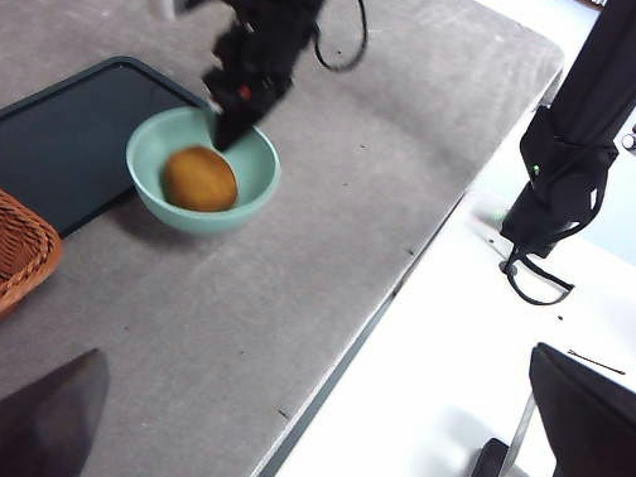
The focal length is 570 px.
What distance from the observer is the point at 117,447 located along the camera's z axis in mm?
396

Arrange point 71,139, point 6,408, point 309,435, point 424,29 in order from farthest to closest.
point 424,29, point 71,139, point 309,435, point 6,408

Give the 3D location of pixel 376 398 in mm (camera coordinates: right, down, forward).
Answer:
(47, 128, 464)

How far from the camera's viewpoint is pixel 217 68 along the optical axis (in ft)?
1.611

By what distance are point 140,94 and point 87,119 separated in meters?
0.071

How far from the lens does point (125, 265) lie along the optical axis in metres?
0.491

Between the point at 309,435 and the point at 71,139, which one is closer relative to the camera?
the point at 309,435

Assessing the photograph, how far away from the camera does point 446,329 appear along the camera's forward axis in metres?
0.522

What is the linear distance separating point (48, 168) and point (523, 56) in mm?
724

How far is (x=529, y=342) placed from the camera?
532mm

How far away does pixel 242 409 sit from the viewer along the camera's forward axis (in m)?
0.432

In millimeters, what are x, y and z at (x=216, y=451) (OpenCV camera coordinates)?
(-71, 150, 409)

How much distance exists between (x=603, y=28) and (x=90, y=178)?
17.97 inches

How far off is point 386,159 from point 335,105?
0.106 metres

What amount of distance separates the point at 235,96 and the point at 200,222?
0.371 feet

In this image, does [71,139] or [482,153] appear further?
[482,153]

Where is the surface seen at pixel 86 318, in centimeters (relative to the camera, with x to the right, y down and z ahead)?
(-18.1, 6.2, 45.2)

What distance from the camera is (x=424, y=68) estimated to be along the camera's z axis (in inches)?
32.22

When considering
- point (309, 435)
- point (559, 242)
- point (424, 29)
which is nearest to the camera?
point (309, 435)

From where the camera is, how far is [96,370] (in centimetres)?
11.8

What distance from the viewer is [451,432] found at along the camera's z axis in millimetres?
458

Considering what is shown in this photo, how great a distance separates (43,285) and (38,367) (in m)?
0.072

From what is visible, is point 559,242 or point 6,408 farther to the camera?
point 559,242
